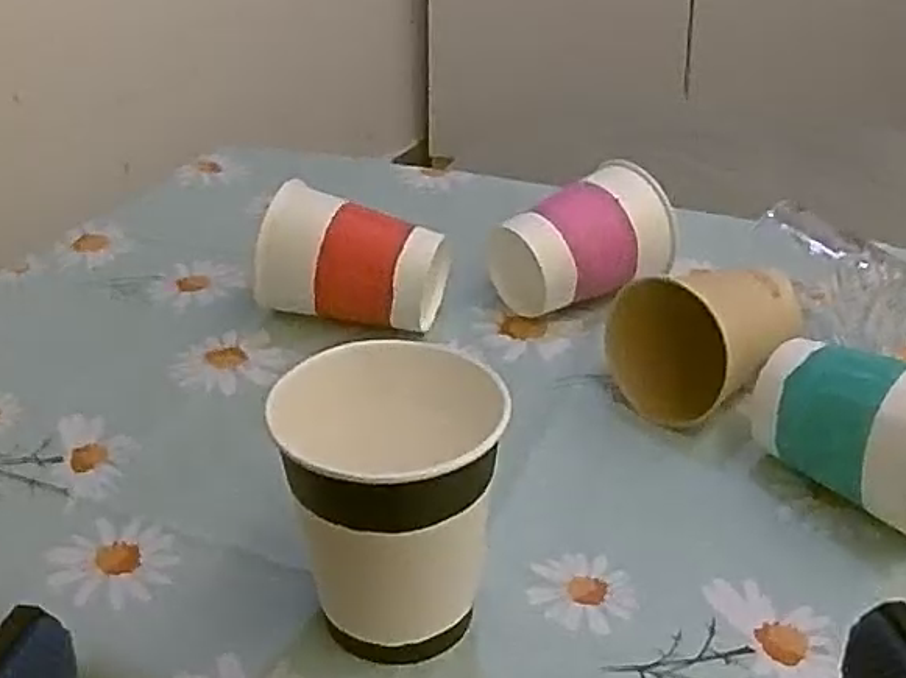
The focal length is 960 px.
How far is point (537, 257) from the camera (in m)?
0.49
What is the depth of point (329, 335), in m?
0.51
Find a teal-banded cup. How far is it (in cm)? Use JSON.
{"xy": [892, 434], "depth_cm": 33.4}
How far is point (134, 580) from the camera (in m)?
0.34
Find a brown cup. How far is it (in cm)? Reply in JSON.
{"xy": [683, 342], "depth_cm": 42.9}
